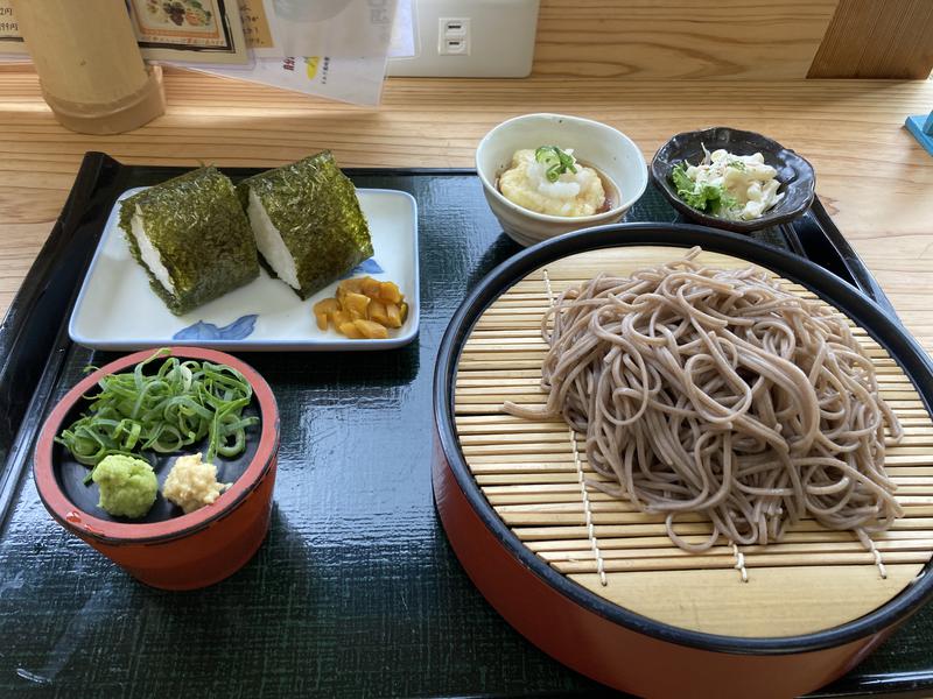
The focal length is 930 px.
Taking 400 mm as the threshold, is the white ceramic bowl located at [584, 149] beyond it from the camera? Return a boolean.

True

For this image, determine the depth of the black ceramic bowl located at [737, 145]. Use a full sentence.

Relative to the camera, the black ceramic bowl located at [737, 145] sits at a depth of 622 mm.

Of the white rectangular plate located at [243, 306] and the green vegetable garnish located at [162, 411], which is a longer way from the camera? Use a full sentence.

Checking the white rectangular plate located at [243, 306] against the green vegetable garnish located at [162, 411], the farther from the camera turns out to be the white rectangular plate.

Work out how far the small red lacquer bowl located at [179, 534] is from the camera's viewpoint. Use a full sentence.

The depth of the small red lacquer bowl located at [179, 534] is 382 mm.

